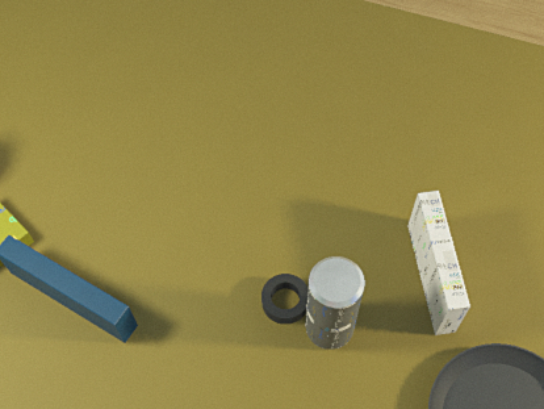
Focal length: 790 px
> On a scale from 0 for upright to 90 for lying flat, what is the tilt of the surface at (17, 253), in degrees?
90
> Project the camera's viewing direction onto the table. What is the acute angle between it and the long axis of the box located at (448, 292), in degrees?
7
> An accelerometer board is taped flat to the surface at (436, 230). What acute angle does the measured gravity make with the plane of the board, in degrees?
89
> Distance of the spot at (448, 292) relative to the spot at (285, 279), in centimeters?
18.1
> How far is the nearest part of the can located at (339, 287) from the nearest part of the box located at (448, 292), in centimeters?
8.6
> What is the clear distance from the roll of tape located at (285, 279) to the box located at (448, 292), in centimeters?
13.0
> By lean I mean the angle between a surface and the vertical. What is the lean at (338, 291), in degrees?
90
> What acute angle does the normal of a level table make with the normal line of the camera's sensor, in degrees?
28
